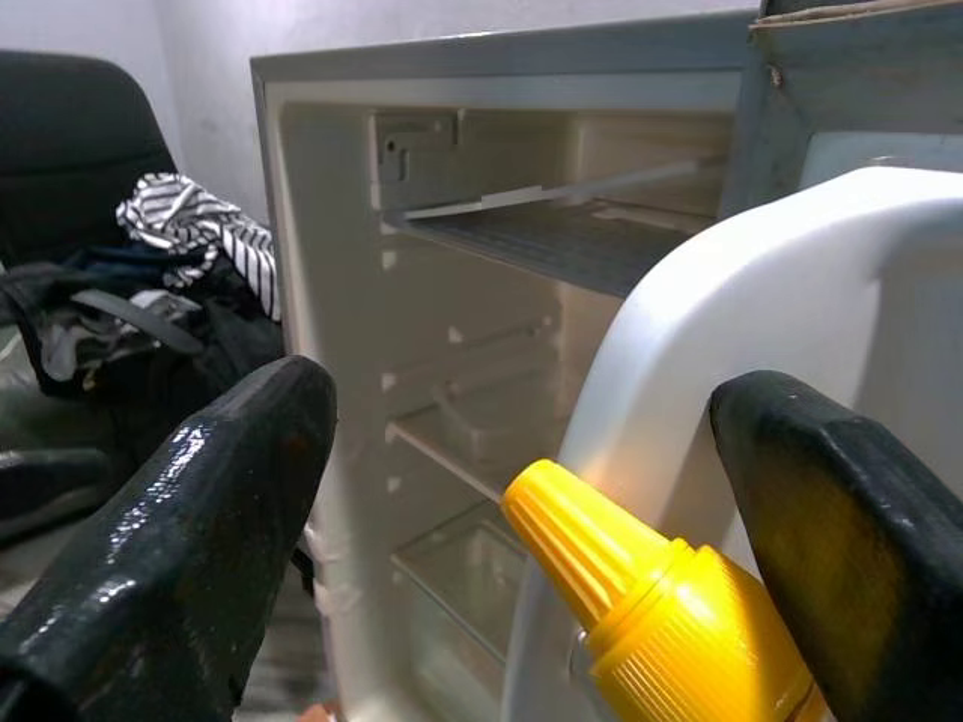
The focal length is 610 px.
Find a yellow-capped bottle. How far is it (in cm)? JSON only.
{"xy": [664, 632], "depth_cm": 7.6}
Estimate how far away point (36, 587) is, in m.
0.06
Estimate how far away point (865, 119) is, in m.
0.13
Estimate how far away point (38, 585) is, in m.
0.06
